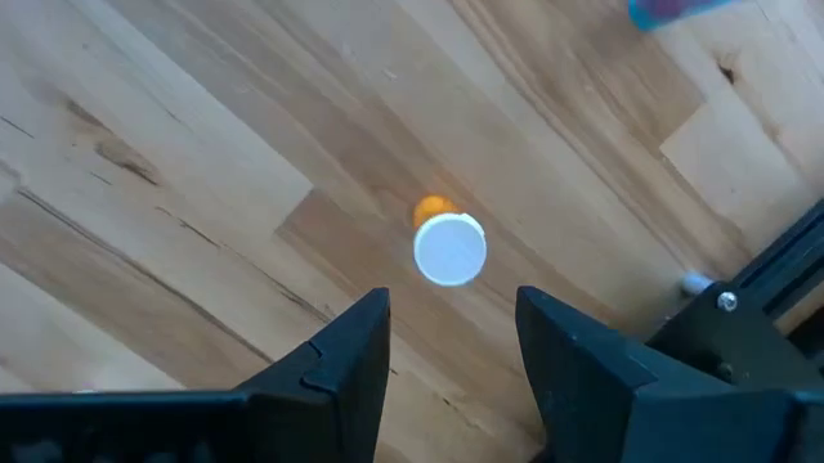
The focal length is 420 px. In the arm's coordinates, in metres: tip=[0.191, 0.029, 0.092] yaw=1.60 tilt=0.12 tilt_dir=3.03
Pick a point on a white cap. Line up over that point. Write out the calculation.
White cap: at (451, 242)
Spot straight below the gripper: (447, 257)
Offset right in the image ≈ 0.001 m
Offset up in the image ≈ 0.006 m
Image right, in the arm's axes = (cos(yaw), sin(yaw)) = (cos(1.60), sin(1.60)) = (-0.029, 1.000)
Image up, in the arm's axes = (-sin(yaw), cos(yaw)) = (-1.000, -0.029)
Move = offset right × image right + offset up × image up = 0.001 × (-0.029, 1.000) + 0.006 × (-1.000, -0.029) = (-0.006, 0.001) m
Target = tip + move = (0.191, 0.029) + (-0.006, 0.001) = (0.185, 0.030) m
Length of the move = √((-0.006)² + 0.001²) = 0.006 m
Already lined up (within 0.02 m)? 0.006 < 0.02, so yes
